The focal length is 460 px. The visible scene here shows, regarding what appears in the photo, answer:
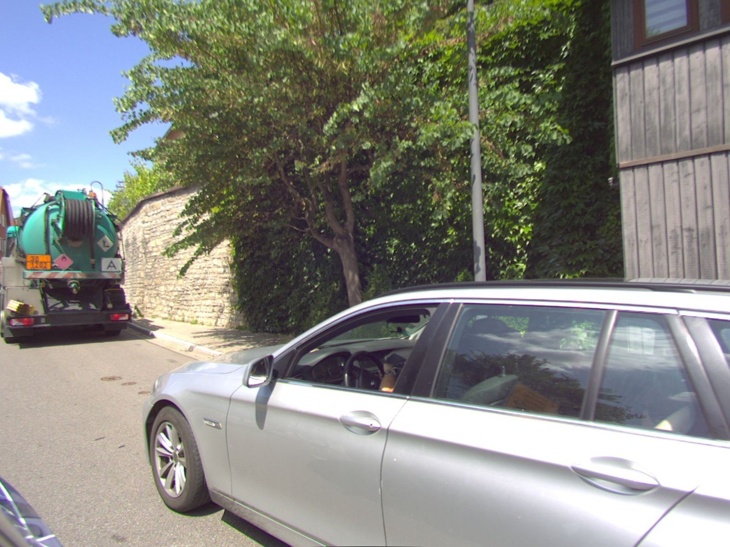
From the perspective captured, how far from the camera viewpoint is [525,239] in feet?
24.7

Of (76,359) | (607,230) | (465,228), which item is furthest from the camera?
(76,359)

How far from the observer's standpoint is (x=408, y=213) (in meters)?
8.55

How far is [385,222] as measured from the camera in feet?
29.5

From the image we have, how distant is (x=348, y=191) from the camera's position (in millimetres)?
7944

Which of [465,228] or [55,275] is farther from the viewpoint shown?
[55,275]

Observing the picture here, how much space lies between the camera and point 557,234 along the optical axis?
22.4ft

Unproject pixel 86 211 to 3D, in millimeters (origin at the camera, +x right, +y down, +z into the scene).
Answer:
(-5482, -1192, 9035)

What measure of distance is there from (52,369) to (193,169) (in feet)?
13.2

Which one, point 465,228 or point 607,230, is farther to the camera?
point 465,228

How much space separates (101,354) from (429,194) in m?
7.05

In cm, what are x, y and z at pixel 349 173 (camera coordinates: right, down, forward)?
(-26, -167, 781)

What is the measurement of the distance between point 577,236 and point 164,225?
1249 cm

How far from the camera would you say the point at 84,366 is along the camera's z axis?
792cm

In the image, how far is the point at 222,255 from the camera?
485 inches

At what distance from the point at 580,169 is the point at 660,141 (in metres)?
2.12

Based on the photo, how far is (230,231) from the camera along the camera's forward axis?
9689 mm

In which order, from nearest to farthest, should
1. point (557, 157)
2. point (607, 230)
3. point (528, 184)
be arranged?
point (607, 230)
point (557, 157)
point (528, 184)

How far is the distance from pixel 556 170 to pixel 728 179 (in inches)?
114

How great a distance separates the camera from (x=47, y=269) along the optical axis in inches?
355

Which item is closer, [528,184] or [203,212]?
[528,184]

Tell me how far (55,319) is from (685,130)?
35.6 ft

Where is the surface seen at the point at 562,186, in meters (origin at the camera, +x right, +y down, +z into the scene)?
(2.93, -1.25, 6.71)
